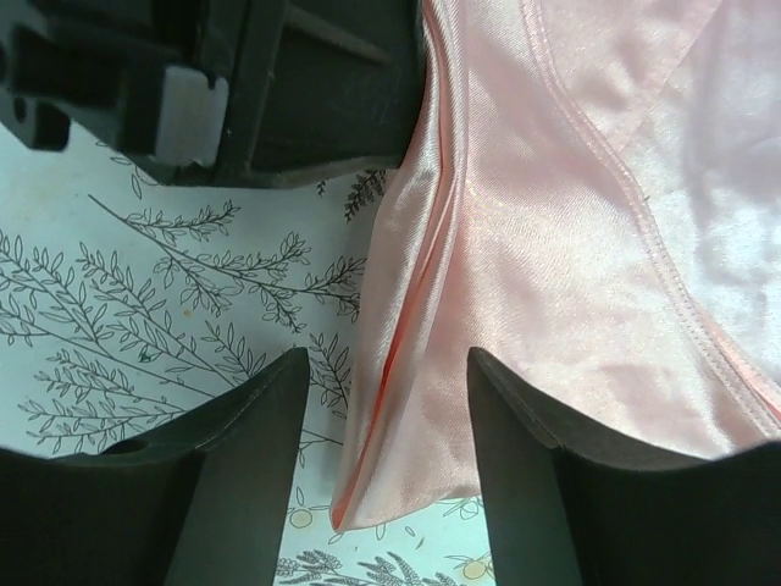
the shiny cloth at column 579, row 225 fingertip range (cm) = 9
